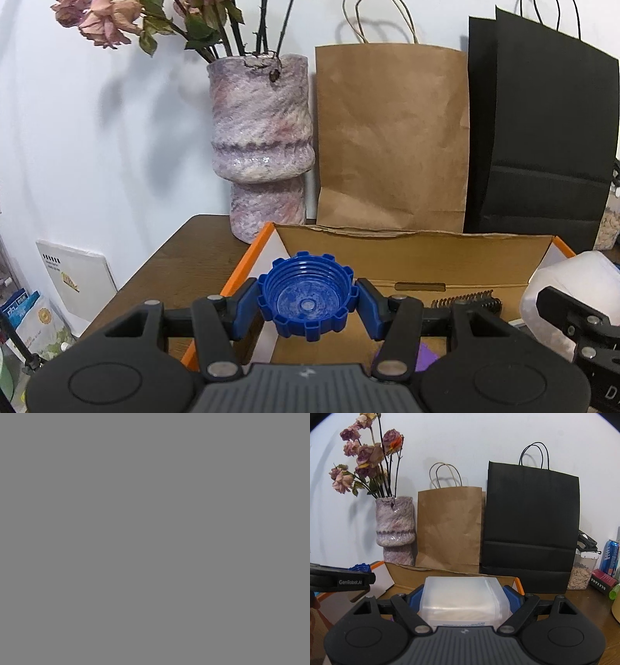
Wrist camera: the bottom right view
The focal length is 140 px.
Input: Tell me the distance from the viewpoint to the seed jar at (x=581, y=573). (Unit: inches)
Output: 12.6
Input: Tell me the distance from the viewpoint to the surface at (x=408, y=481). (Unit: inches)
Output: 17.5
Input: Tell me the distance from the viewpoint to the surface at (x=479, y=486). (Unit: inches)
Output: 16.2
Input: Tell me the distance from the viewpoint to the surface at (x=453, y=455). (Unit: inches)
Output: 15.5
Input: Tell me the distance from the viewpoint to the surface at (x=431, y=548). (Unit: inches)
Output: 16.8
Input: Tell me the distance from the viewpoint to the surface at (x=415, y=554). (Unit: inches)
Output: 19.3
